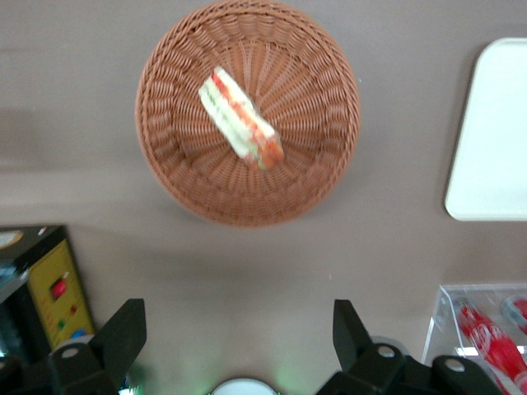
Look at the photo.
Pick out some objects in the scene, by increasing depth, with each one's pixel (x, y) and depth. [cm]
1. wrapped sandwich: [253, 139]; 35.5 cm
2. brown wicker basket: [297, 76]; 44.2 cm
3. black and yellow box: [44, 305]; 46.5 cm
4. red soda bottle: [491, 341]; 49.3 cm
5. white tray: [488, 178]; 50.4 cm
6. clear plastic box: [444, 336]; 61.4 cm

